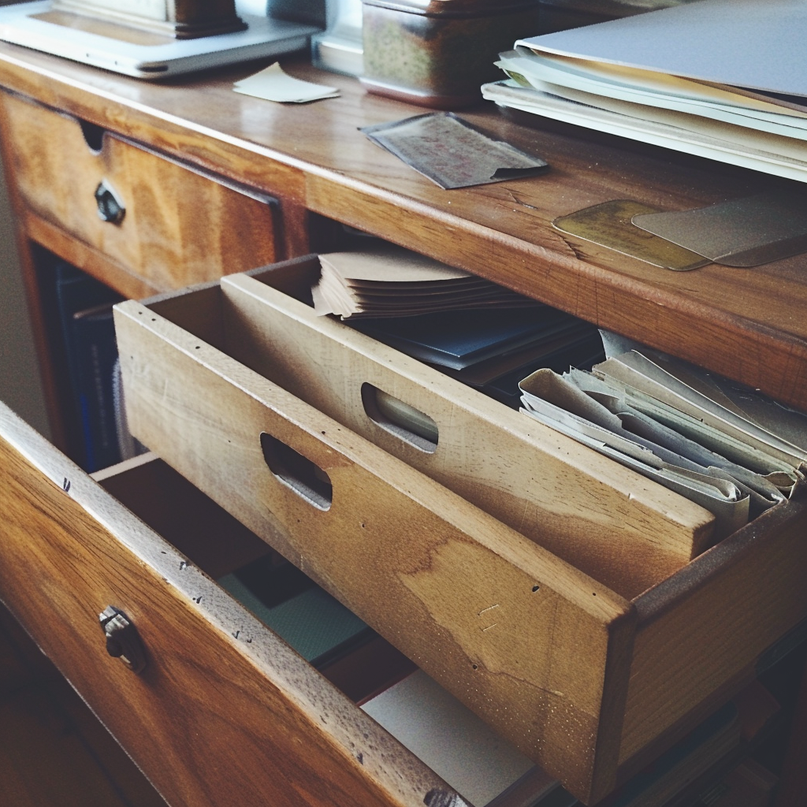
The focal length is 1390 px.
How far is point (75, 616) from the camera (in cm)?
88.4
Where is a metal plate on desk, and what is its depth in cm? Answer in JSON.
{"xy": [628, 235], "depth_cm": 86.4}
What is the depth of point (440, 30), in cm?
112.3
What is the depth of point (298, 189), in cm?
101.7
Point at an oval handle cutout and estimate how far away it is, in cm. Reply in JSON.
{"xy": [400, 418], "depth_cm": 91.5}
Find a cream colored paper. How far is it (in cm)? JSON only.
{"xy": [282, 87], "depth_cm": 124.3}
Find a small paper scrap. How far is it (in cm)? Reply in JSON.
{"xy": [452, 151], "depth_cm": 102.4}
